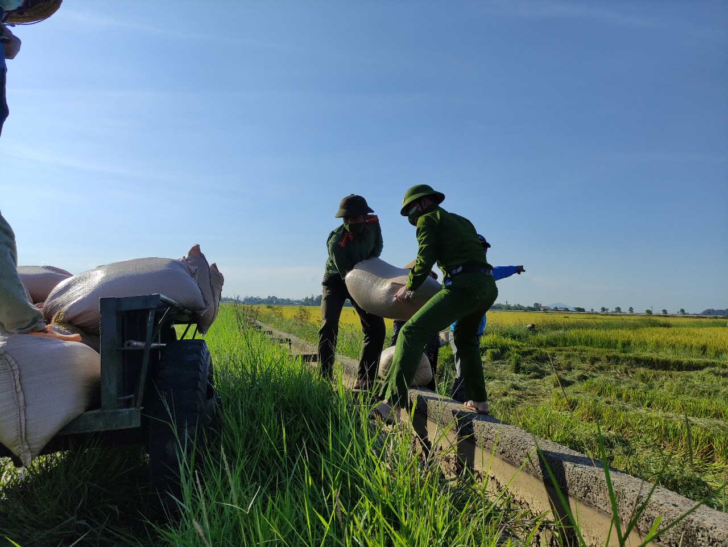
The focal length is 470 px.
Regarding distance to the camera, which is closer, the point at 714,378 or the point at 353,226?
the point at 353,226

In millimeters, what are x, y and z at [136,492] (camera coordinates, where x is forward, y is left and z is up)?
(2330, 1127, -1083)

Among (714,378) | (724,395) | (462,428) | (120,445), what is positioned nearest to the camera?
(120,445)

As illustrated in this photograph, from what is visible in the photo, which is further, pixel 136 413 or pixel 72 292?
pixel 72 292

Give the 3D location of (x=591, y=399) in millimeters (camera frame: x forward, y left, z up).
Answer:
(4996, -2416, -1333)

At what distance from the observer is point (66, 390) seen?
1756 mm

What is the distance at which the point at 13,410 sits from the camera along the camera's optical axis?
1.64 meters

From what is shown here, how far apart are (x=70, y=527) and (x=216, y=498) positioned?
73 centimetres

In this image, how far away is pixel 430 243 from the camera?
300 centimetres

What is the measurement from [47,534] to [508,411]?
132 inches

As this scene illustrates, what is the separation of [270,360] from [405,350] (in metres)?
1.14

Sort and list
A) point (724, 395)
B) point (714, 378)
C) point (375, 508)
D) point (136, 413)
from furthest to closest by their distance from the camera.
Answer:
point (714, 378) → point (724, 395) → point (136, 413) → point (375, 508)

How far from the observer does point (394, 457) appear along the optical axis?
198cm

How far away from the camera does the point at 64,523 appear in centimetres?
194

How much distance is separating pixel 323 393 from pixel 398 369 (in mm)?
497

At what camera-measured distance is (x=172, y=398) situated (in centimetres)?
201

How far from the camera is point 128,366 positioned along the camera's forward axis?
6.40ft

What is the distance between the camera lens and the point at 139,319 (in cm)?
199

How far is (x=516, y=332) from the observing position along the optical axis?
519 inches

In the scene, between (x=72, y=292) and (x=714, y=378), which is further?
(x=714, y=378)

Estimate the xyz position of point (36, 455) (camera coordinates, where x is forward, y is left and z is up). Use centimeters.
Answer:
(170, 118, -66)

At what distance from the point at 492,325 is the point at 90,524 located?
14.3 m

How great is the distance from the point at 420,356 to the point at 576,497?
118 cm
